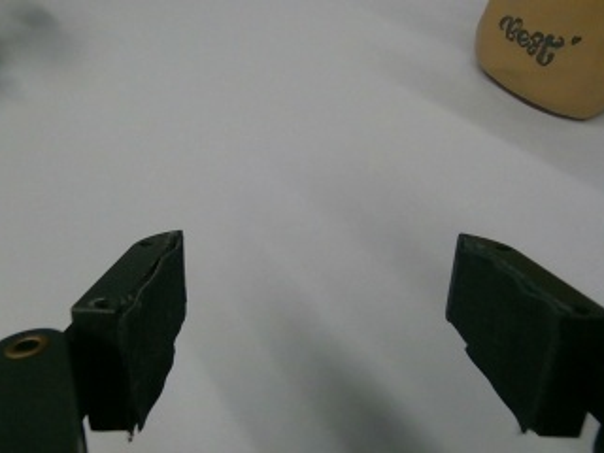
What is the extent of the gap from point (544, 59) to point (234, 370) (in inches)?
7.36

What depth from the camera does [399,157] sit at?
199 millimetres

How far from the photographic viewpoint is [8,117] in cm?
26.6

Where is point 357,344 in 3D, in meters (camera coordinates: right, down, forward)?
(0.020, 0.043, 0.150)

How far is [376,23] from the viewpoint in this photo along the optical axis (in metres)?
0.267

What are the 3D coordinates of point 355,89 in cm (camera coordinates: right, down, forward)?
(3.0, -7.7, 23.2)

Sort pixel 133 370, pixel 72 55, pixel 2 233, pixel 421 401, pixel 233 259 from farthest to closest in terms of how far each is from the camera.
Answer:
pixel 72 55 → pixel 2 233 → pixel 233 259 → pixel 421 401 → pixel 133 370

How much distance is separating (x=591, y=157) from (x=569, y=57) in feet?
0.145

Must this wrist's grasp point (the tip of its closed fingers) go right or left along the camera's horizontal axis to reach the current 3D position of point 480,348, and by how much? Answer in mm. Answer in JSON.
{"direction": "right", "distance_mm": 36}

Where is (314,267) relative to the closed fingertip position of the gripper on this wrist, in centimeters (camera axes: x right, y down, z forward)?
(0.3, 1.0, 5.8)

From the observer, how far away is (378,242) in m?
0.174

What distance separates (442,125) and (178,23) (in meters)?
0.216

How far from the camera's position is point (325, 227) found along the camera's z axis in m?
0.181

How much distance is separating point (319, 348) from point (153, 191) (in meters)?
0.118

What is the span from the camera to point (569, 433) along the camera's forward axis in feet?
0.238

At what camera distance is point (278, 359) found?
0.494 feet

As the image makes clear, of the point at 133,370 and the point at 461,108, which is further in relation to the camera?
the point at 461,108

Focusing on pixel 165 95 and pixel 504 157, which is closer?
pixel 504 157

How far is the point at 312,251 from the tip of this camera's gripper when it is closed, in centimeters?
6.3

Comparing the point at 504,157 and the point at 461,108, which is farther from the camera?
the point at 461,108

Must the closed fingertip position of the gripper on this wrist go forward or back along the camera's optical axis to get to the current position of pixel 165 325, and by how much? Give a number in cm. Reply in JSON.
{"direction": "back", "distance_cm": 3.0}

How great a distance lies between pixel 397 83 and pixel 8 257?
0.224m

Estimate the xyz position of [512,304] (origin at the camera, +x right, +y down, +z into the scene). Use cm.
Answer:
(3.9, 1.5, 7.9)

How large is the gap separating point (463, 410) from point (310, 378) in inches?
1.98

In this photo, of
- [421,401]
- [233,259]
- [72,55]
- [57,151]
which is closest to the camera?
[421,401]

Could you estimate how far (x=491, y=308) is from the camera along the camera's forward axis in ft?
0.280

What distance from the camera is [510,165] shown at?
0.189 meters
